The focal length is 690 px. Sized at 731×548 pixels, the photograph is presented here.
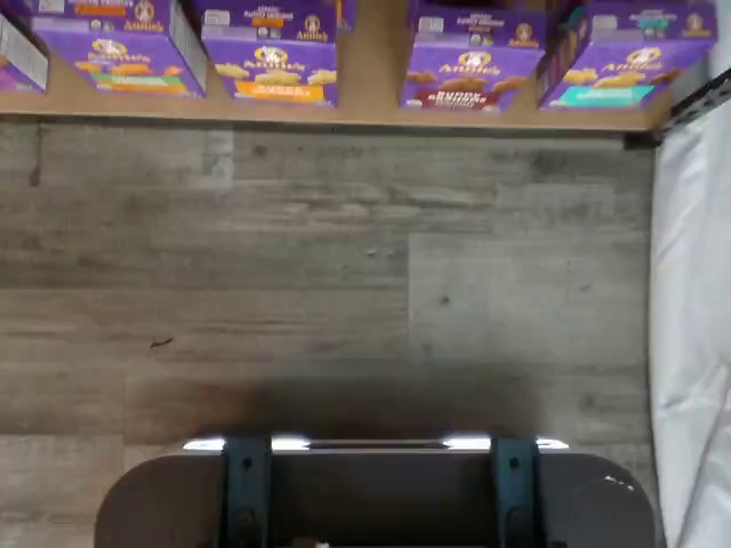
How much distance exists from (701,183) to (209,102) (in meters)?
0.686

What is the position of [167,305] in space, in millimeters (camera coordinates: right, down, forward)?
(-287, 26, 953)

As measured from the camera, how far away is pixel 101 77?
2.727 ft

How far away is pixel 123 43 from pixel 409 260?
451 millimetres

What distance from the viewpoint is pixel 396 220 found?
0.973 m

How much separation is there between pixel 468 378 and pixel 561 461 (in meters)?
0.349

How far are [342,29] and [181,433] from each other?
1.913 ft

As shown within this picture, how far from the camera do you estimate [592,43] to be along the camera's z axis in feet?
2.392

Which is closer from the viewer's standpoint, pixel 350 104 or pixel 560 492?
pixel 560 492

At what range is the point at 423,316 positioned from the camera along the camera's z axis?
966 mm

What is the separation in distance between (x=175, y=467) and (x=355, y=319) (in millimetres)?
407

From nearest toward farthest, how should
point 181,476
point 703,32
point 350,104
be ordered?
point 181,476 → point 703,32 → point 350,104

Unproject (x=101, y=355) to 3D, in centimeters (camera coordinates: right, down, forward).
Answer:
(-37.4, 9.4, 94.5)

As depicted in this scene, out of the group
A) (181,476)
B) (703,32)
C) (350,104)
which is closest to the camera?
(181,476)

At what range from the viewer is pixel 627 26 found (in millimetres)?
725

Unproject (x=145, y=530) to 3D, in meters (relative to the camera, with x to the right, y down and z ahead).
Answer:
(-0.196, 0.208, 0.593)

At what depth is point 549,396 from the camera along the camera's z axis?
0.967 m

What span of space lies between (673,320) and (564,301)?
5.91 inches

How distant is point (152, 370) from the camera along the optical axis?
37.26 inches

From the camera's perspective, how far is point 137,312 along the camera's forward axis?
951 millimetres

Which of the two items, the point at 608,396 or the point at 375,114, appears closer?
the point at 375,114

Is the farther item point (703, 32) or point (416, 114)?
point (416, 114)

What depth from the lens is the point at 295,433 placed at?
0.949m
